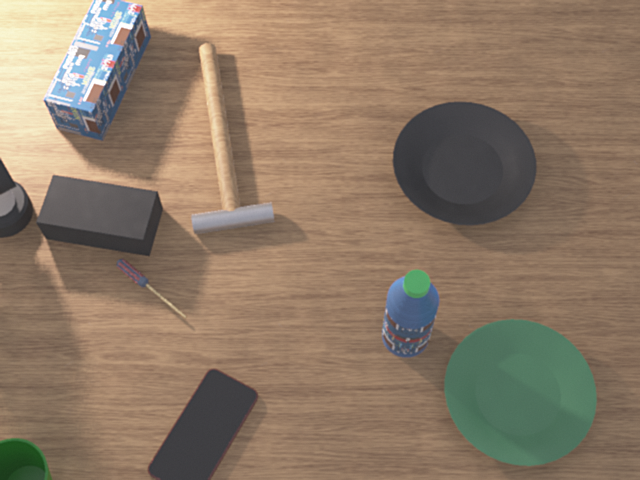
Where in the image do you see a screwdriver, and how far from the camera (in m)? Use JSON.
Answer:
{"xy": [142, 281], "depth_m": 1.274}

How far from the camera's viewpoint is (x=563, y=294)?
1.278m

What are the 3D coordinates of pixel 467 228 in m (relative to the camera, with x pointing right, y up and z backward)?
(0.203, 0.016, -1.322)

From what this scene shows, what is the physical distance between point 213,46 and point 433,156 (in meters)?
0.368

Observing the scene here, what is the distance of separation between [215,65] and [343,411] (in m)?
0.547

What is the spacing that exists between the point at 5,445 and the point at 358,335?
452 millimetres

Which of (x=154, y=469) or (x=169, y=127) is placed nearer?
(x=154, y=469)

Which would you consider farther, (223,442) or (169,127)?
(169,127)

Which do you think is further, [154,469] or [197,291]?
[197,291]

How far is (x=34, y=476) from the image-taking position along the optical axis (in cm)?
117.2

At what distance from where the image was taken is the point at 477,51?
4.766 feet

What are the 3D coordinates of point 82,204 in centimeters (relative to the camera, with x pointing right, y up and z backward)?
(-31.6, 4.7, -128.3)

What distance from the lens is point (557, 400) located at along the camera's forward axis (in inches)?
47.68

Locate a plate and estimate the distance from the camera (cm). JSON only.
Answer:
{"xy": [520, 392], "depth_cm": 121.6}

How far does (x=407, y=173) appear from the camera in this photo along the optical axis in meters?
1.344

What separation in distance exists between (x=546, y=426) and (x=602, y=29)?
63.5 centimetres

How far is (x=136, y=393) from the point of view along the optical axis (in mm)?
1222

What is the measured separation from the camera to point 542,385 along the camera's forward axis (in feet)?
4.001

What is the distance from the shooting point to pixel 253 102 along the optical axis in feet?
4.640
